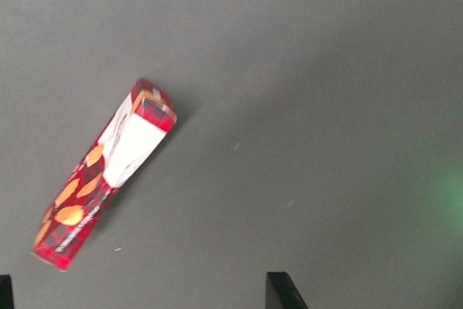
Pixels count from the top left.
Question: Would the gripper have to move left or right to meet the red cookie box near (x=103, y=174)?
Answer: That's left.

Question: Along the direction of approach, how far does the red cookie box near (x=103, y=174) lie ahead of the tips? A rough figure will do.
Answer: 0.29 meters more.

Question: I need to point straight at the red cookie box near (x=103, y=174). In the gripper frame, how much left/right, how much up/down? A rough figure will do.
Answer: It's 0.05 meters to the left and 0.03 meters down in the gripper's frame.

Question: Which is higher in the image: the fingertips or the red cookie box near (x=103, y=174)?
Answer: The red cookie box near (x=103, y=174) is higher in the image.

